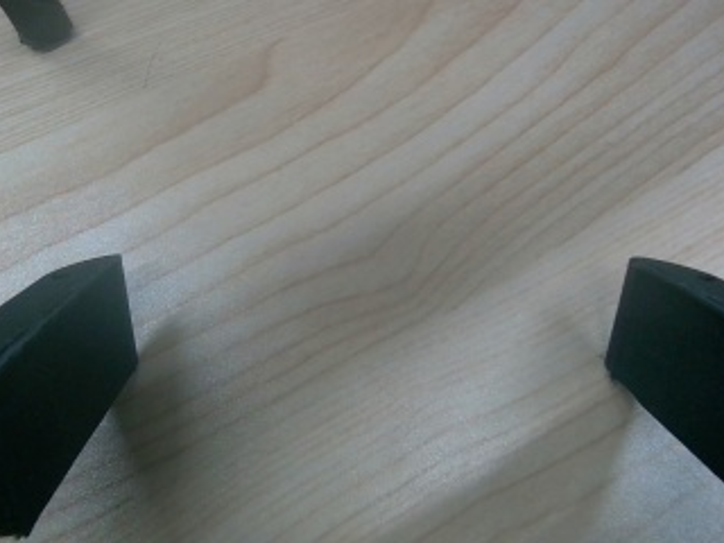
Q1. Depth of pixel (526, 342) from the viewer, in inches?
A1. 5.3 in

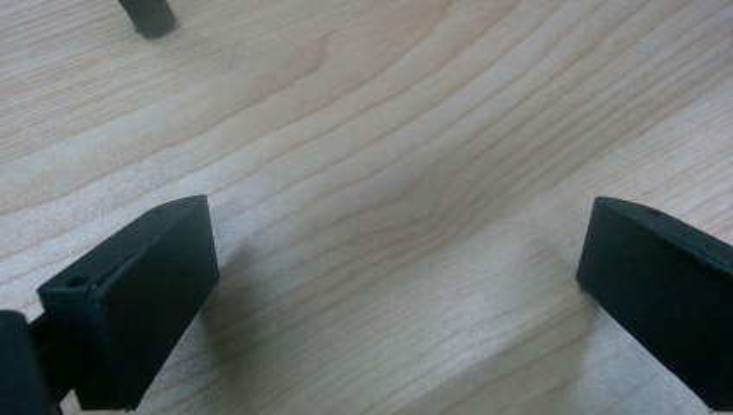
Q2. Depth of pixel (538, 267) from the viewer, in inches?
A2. 5.1 in

